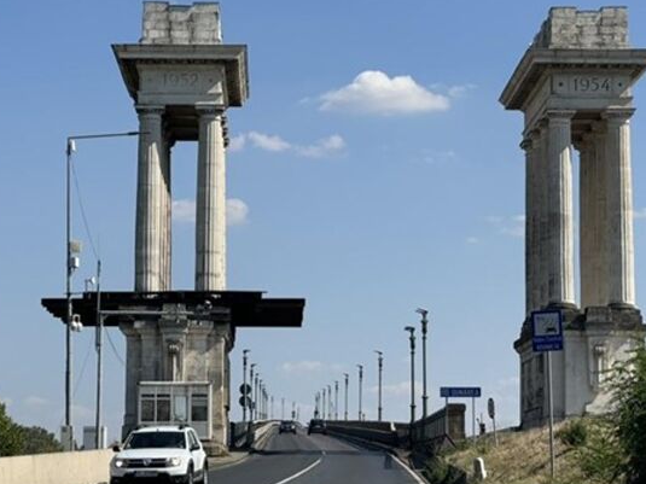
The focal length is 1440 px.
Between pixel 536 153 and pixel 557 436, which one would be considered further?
pixel 536 153

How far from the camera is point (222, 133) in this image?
78.1m

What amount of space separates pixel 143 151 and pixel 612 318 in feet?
82.8

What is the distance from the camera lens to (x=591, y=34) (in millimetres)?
73957

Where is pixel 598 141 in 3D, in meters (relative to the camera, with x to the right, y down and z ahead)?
(14.89, -5.42, 77.92)

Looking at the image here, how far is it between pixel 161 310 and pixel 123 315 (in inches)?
76.0

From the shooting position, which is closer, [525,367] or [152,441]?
[152,441]

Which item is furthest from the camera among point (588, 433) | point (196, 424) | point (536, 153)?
point (536, 153)

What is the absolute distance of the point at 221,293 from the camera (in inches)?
2844

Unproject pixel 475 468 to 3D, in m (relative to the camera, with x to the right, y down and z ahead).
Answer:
(3.66, 5.46, 34.63)

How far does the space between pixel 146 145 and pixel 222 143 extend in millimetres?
4645

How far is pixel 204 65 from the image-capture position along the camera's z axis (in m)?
75.4

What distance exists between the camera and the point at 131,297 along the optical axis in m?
72.2

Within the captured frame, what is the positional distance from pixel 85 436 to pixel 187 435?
1825cm

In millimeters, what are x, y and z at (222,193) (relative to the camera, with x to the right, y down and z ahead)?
(-5273, -2541, 76261)

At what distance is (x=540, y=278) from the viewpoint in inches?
2988

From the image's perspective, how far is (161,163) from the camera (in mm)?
76113

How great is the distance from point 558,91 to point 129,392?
86.9 ft

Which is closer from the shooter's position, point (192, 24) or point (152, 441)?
point (152, 441)

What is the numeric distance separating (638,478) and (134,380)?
184 feet

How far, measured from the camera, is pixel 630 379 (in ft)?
66.1

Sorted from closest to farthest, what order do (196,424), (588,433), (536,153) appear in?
(588,433) → (196,424) → (536,153)

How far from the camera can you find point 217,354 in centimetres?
7402
